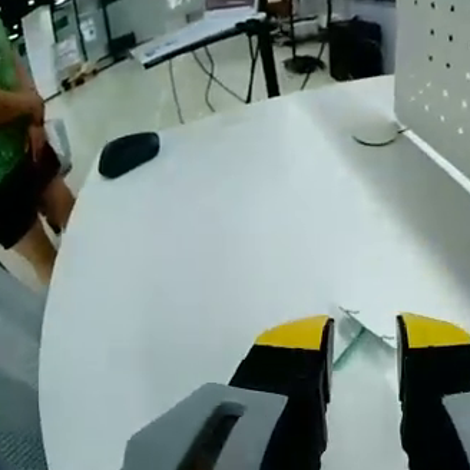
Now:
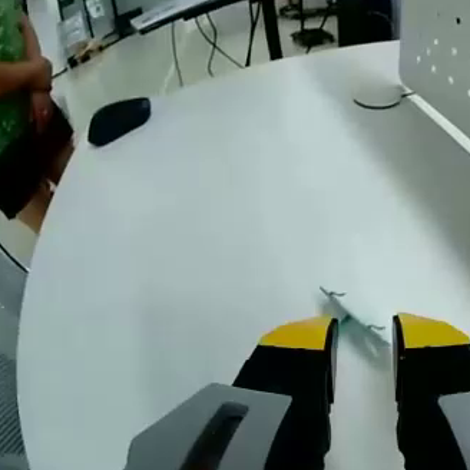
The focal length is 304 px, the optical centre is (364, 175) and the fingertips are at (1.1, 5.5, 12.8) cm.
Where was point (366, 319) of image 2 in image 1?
[378, 331]
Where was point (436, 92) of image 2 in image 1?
[429, 129]
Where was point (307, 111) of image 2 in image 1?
[308, 147]
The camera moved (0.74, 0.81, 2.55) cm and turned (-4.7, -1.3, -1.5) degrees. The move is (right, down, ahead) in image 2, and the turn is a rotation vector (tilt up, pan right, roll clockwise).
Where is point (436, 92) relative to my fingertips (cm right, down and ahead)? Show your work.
Match in image 1: (429, 129)
Lens distortion: too large to triangulate
Depth ≈ 26.4 cm
Right of the camera ≈ 6.5 cm
Down from the camera ≈ -7.6 cm
From the fingertips = (right, down, depth) − fingertips = (6.5, -7.6, 26.4) − (1.1, 5.5, 12.8) = (5.4, -13.1, 13.6) cm
Between the fingers? no
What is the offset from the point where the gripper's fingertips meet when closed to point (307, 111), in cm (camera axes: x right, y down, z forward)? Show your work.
Match in image 1: (308, 147)
Lens distortion: small
Without the rotation = (308, 147) rotated by (4.7, 1.3, 1.5) degrees = (316, 120)
Disparity in x = 316 − 307 = 9 px, too small to triangulate
Depth ≈ 29.7 cm
Right of the camera ≈ -5.8 cm
Down from the camera ≈ -6.5 cm
From the fingertips = (right, down, depth) − fingertips = (-5.8, -6.5, 29.7) − (1.1, 5.5, 12.8) = (-6.9, -12.0, 16.9) cm
Between the fingers? no
